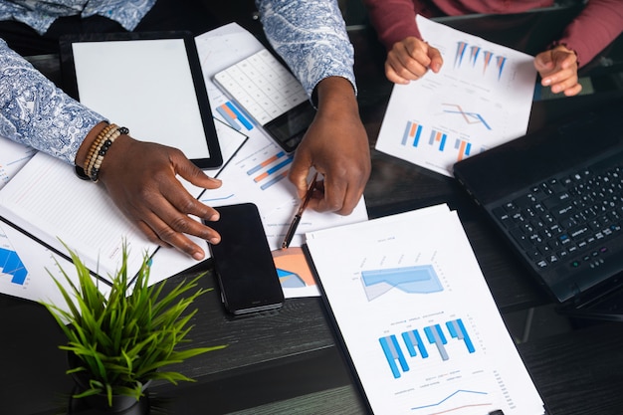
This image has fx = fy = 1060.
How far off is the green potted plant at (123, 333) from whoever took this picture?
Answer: 3.6 ft
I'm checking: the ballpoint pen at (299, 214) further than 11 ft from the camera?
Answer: No
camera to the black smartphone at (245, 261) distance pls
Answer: 4.4 ft
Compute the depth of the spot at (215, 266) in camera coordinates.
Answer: 4.3 ft
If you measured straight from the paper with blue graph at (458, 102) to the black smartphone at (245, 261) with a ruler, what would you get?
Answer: 1.5 ft
